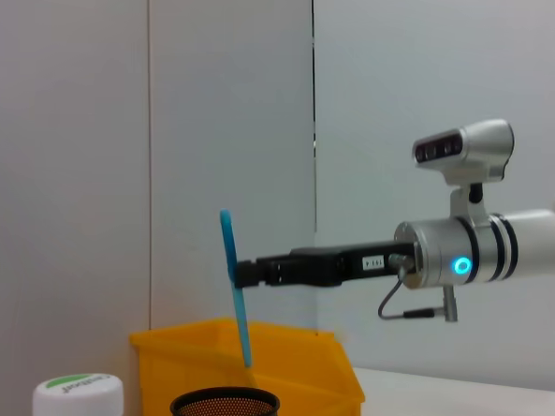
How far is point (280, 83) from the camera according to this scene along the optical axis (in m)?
0.915

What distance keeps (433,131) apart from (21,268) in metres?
0.651

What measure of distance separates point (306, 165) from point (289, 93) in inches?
5.00

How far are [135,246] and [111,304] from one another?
0.069m

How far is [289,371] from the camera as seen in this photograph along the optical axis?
0.640 m

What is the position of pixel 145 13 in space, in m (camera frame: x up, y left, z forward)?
(0.224, 0.152, 0.660)

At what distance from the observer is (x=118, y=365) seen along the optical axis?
613 millimetres

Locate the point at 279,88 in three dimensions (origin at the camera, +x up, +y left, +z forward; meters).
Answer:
(0.191, -0.003, 0.912)

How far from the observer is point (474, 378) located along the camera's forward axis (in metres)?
0.883

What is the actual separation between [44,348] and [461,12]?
2.494 feet

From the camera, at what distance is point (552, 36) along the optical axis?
2.778 ft

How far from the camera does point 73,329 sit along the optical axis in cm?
56.5

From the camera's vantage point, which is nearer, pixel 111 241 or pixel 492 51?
pixel 111 241

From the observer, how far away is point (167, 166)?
68.6 centimetres

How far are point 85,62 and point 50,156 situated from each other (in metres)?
0.109

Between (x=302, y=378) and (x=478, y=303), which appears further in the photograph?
(x=478, y=303)

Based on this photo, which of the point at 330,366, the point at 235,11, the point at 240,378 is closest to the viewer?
the point at 240,378

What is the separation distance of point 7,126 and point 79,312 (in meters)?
0.193

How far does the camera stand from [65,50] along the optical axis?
563 mm

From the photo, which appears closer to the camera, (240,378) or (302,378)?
(240,378)

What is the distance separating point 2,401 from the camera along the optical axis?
50.0 centimetres

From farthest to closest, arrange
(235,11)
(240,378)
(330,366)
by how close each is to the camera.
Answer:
(235,11) > (330,366) > (240,378)

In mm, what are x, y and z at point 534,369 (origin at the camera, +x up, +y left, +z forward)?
(-236, -375, 846)
